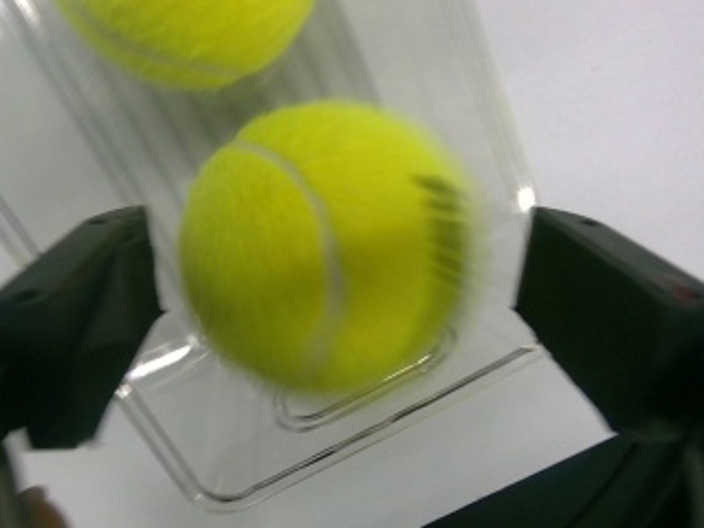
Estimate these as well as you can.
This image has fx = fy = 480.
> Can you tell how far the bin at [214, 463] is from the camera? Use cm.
Maybe 19.2 centimetres.
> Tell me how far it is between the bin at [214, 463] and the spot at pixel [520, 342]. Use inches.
roughly 5.4 inches
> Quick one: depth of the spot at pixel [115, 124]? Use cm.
Close to 15.0 centimetres.
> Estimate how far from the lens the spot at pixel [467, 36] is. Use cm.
16.7 centimetres or so.
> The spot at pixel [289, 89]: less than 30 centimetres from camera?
Yes.
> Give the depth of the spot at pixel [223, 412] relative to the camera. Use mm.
Roughly 187 millimetres from the viewpoint.
